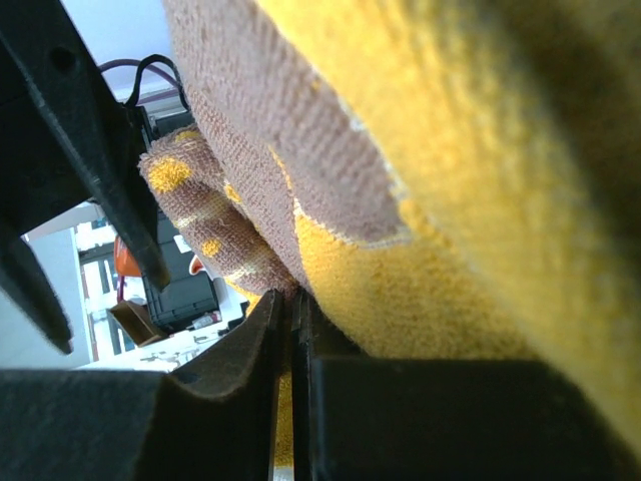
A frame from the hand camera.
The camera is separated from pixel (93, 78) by 16.6cm.
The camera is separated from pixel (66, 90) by 14.2cm.
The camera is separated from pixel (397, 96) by 6.0cm.
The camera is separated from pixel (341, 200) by 8.1cm.
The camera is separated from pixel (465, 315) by 7.1cm.
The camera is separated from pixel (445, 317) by 7.5cm.
